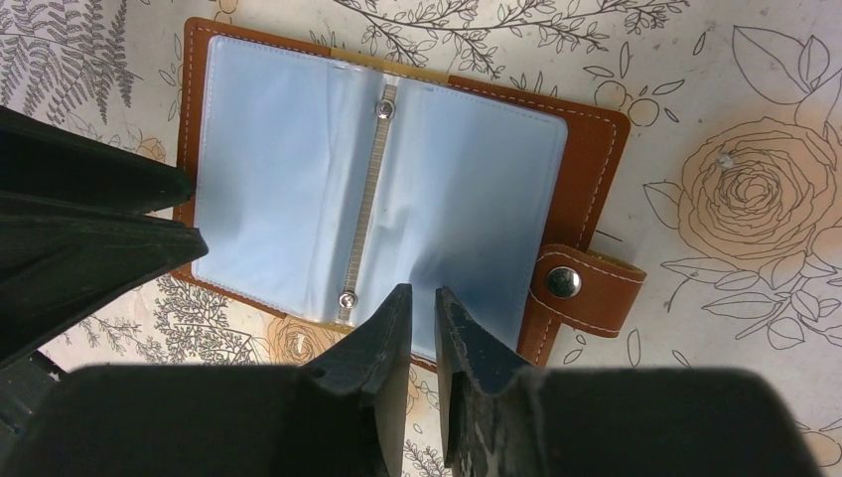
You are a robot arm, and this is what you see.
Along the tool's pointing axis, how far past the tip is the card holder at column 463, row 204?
0.019 m.
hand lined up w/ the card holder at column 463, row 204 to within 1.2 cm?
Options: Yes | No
No
